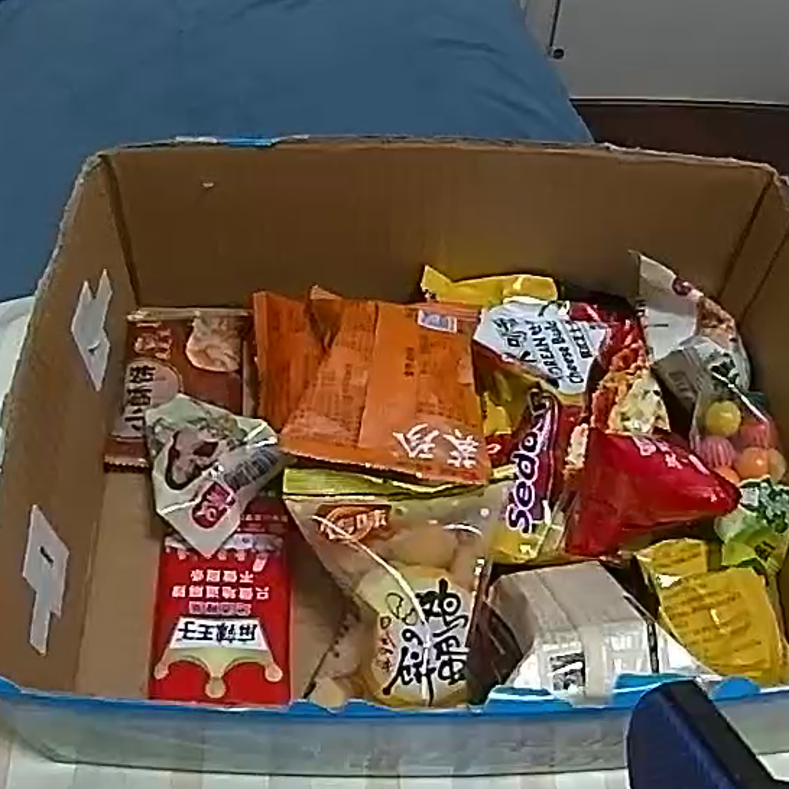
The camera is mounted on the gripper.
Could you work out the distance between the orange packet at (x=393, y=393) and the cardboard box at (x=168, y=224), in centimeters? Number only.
13.5

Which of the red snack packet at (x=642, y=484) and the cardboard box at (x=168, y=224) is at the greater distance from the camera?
cardboard box

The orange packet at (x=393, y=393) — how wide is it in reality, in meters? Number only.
0.063

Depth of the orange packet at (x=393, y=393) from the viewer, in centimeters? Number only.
32.8

